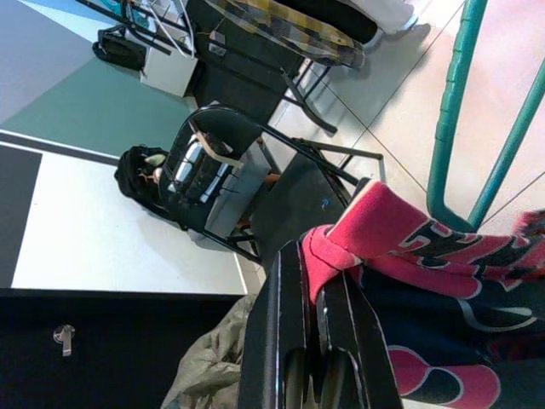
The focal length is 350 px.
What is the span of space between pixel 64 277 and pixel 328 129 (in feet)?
3.472

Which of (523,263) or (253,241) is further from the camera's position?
(253,241)

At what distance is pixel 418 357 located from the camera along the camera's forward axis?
0.094m

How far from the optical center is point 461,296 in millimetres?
103

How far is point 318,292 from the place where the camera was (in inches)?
2.96

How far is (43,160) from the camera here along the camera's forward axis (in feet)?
4.785

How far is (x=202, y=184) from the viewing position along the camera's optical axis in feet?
2.954

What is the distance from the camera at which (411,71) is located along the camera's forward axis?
3.571ft

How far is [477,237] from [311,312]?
0.164 ft

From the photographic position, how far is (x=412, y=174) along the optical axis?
40.04 inches

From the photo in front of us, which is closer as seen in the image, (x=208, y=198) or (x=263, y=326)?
(x=263, y=326)

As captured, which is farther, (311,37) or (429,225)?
(311,37)

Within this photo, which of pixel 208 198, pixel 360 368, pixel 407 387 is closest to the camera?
pixel 360 368

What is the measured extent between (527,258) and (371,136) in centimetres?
110.6

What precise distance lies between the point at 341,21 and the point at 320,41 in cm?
12.4

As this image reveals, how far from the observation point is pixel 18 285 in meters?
1.069

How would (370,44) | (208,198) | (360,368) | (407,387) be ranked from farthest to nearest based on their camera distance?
1. (370,44)
2. (208,198)
3. (407,387)
4. (360,368)

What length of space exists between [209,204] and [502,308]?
87.6 centimetres

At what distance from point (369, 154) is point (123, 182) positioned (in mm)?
978

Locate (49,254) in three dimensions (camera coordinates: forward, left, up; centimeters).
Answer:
(118.4, 78.2, -18.9)

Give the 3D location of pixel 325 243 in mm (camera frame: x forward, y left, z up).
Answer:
(76, -11, -10)

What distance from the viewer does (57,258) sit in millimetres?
1185

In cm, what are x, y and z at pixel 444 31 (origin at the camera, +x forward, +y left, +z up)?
(103.2, -51.2, 50.7)
